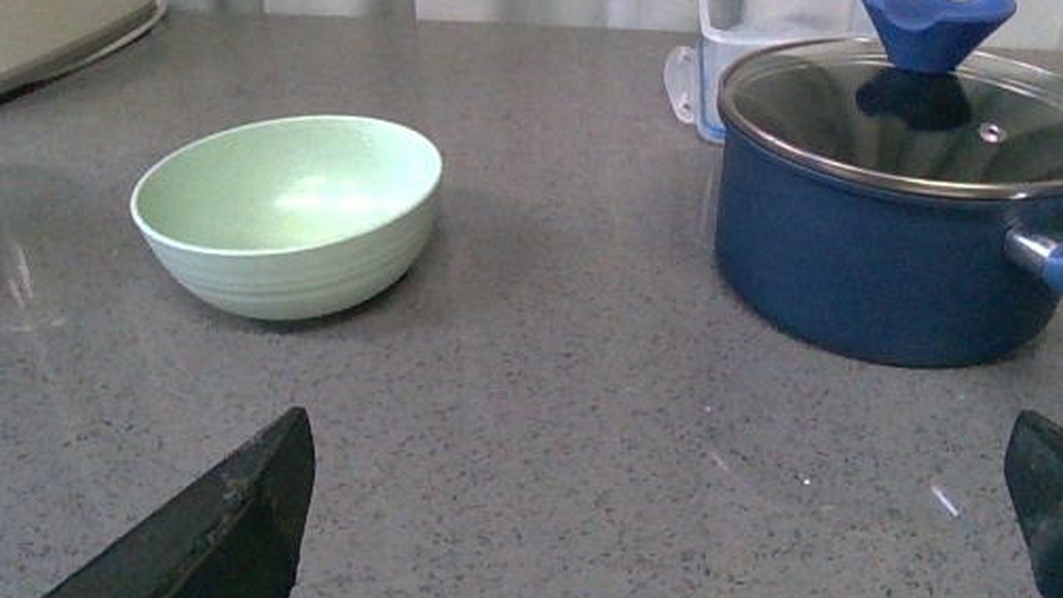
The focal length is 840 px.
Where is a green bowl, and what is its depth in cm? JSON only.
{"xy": [286, 220], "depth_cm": 43.7}
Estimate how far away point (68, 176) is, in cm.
51.5
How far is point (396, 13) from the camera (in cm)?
82.5
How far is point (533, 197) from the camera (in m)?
0.491
